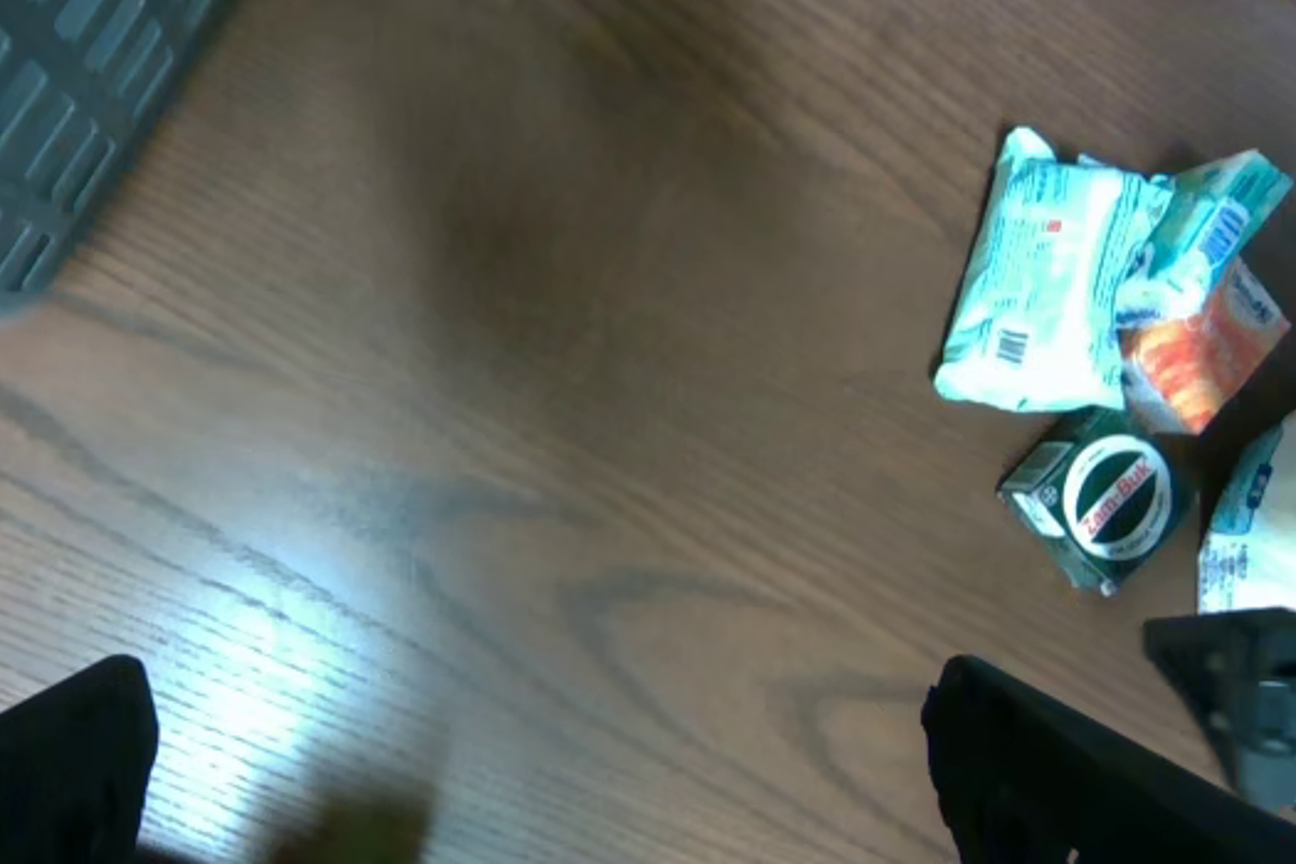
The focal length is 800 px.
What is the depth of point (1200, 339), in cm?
35.1
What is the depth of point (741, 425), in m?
0.352
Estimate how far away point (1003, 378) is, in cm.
34.6
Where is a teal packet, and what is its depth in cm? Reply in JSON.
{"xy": [1228, 198], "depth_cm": 33.0}
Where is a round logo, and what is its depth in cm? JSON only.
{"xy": [1117, 480], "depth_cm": 35.4}
